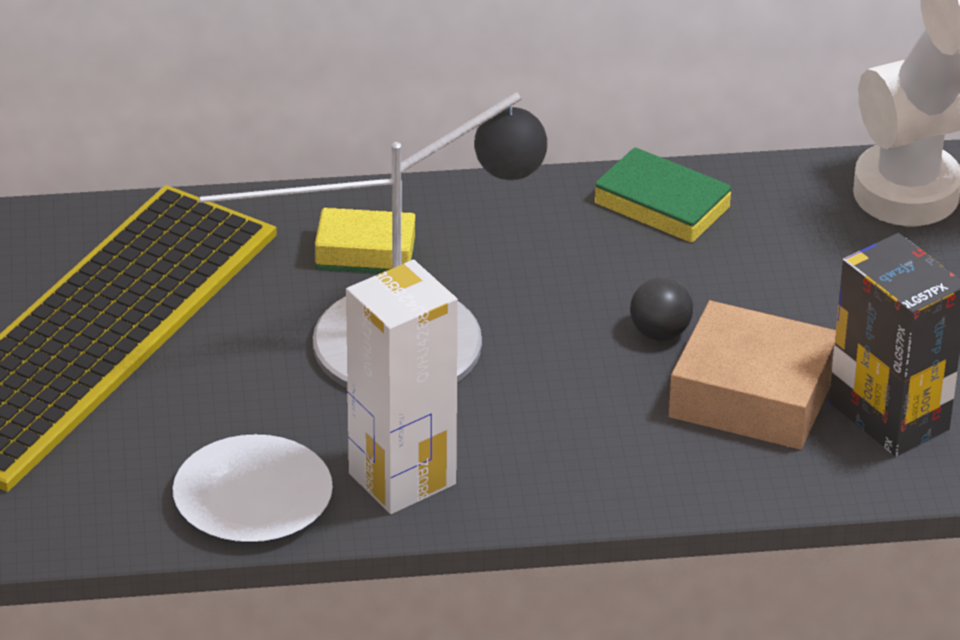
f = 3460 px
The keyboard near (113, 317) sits 11 ft from the camera.
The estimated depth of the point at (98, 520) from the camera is 10 ft.
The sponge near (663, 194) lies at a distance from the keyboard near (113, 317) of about 2 ft.
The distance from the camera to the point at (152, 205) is 11 ft.
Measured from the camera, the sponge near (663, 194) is 11 ft away.
